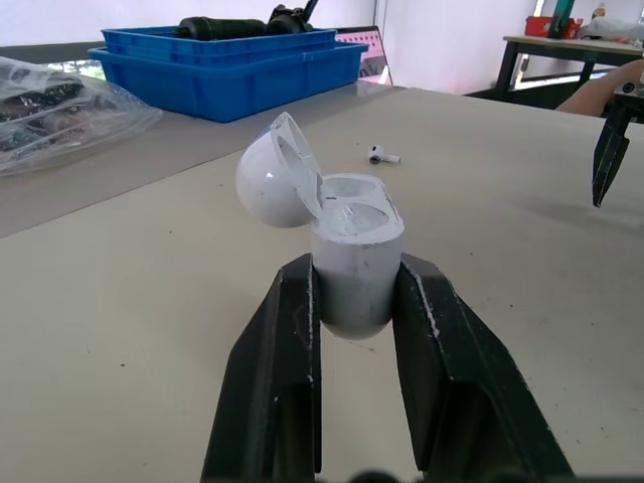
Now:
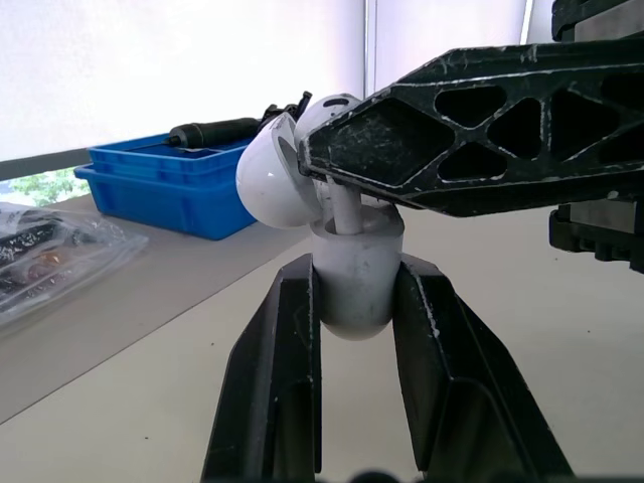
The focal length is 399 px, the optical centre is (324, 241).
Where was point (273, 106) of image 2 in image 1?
[281, 6]
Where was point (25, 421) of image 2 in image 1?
[75, 215]
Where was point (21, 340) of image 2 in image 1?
[59, 173]
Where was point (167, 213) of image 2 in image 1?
[178, 95]
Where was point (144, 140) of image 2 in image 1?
[154, 29]
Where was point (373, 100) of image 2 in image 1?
moved
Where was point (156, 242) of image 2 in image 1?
[169, 118]
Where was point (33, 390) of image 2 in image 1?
[77, 201]
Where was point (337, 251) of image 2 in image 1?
moved
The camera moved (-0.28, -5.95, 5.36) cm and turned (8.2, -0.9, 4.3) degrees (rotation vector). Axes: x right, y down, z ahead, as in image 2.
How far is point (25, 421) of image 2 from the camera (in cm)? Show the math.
In image 1: (75, 215)
Lens distortion: small
With the camera's turn undone = (75, 215) rotated by (-8.2, 0.9, -4.3) degrees = (83, 291)
Parallax in y = 291 − 421 = -130 px
Pixels from centre = 291 − 241 = 50 px
Depth = (focal length × move down − pixels from centre × move ahead) / parallax = (399 × (-5.95) − 50 × 5.36) / (-130) = (-2374.05 − 268) / (-130) = -2642.05 / (-130) = 20.3 cm
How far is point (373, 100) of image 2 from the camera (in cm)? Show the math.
In image 1: it moved, so can't triangulate
Depth ≈ 6.3 cm
